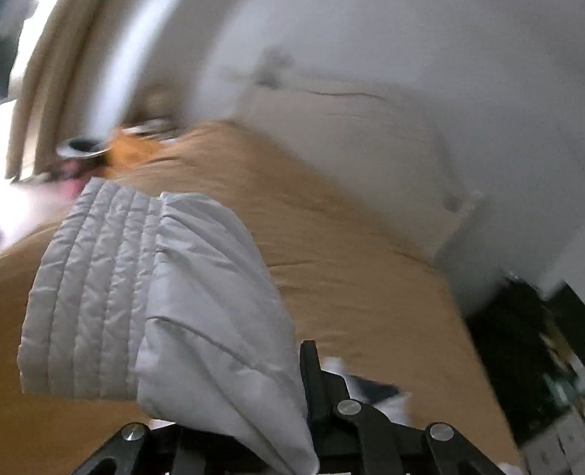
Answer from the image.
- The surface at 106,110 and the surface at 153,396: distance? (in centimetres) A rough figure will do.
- Roughly 192 centimetres.
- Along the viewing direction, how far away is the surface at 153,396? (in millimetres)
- The camera is 57 millimetres from the surface at 153,396.
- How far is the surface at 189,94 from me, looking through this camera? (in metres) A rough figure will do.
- Looks like 1.52 metres.
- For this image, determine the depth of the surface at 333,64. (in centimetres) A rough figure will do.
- Roughly 139 centimetres from the viewpoint.
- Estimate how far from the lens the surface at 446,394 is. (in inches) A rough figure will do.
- Somewhere near 27 inches.
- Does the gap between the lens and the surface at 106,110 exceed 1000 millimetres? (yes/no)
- yes
